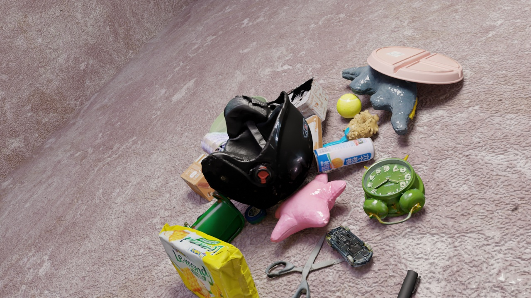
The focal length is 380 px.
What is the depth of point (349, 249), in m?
0.694
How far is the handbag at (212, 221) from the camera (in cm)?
88.5
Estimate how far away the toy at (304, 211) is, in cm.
79.7
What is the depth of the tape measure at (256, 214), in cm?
91.0
